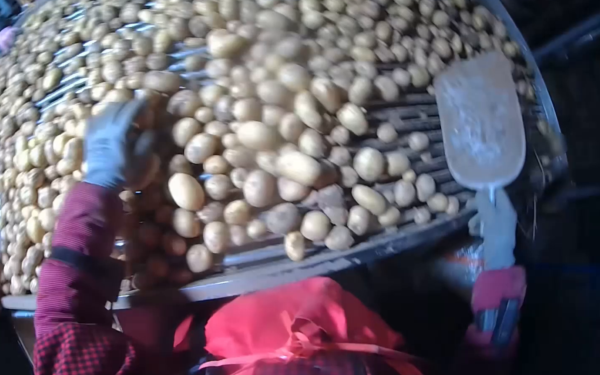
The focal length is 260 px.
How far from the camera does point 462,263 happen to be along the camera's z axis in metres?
0.954

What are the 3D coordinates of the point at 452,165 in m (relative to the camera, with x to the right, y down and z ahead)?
(0.299, -0.044, 0.440)

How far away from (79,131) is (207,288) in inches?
14.66

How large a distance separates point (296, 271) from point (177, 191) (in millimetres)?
221

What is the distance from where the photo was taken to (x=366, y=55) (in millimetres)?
498

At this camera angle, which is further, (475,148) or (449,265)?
(449,265)

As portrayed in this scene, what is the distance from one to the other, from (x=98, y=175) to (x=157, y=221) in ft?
0.438

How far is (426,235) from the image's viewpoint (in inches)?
17.66

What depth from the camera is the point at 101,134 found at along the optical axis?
0.296 m

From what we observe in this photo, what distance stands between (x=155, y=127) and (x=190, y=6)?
28.8 cm

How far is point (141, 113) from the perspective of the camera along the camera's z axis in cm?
35.3

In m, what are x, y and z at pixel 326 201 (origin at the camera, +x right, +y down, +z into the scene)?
(0.044, 0.023, 0.425)

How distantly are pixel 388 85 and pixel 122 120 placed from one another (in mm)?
497

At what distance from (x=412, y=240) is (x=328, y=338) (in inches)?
11.64

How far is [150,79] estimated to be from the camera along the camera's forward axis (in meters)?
0.393

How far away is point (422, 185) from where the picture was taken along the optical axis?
478 millimetres

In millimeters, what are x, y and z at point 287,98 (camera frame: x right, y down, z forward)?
(-19, -152, 423)

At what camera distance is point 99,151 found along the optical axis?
28.6cm

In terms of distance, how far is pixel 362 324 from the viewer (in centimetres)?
23.8
